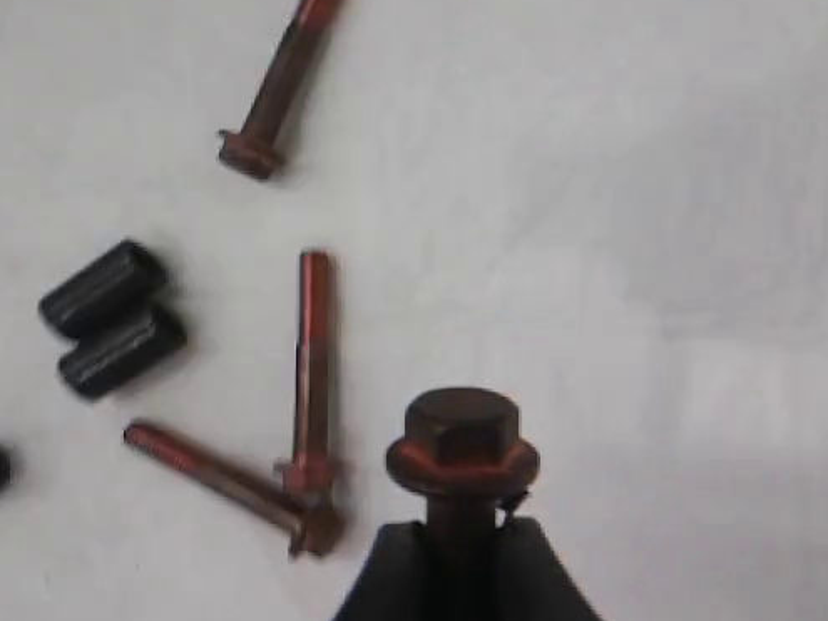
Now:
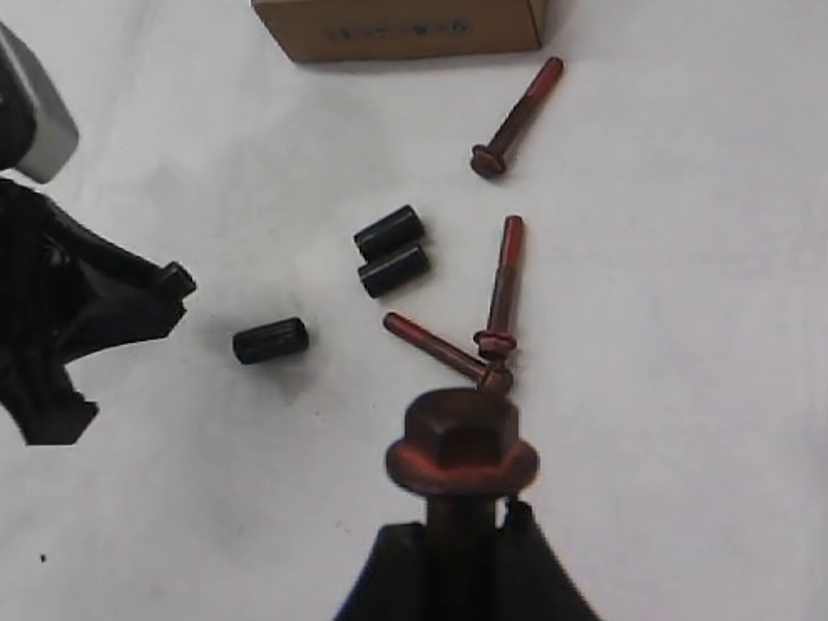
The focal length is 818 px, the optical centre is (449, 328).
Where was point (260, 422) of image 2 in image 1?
out of view
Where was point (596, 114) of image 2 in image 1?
[420, 49]
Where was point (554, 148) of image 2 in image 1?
[359, 113]
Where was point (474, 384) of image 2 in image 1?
[280, 521]
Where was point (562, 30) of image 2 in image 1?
out of view
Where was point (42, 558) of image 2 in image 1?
out of view
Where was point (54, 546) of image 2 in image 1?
out of view
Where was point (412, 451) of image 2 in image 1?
on the gripper
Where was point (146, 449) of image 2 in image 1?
out of view
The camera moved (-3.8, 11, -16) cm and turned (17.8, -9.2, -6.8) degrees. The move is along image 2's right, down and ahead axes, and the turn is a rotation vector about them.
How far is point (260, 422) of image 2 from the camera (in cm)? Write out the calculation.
In image 1: out of view, so can't triangulate
Estimated depth ≈ 42.1 cm
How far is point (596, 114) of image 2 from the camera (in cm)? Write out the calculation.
In image 1: (420, 49)
Lens distortion: small
With the camera's turn undone = (420, 49) rotated by (-17.8, 9.2, 6.8) degrees = (568, 318)
Parallax in y = 318 - 114 = 204 px
Pixels from centre = 318 - 328 = -10 px
Depth = (focal length · move down - pixels from centre · move ahead) / parallax = (818 · 11 - (-10) · (-16)) / 204 = (8998 - 160) / 204 = 8838 / 204 = 43.3 cm
